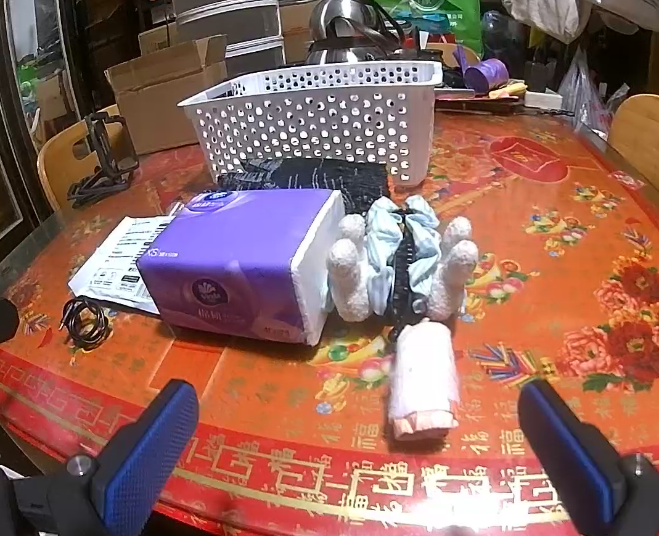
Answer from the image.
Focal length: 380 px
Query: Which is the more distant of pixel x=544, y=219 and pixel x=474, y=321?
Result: Pixel x=544, y=219.
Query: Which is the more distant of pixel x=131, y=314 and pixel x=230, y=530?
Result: Pixel x=131, y=314.
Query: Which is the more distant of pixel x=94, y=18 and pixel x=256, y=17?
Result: Pixel x=94, y=18.
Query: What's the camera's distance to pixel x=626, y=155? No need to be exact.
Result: Approx. 61 centimetres.
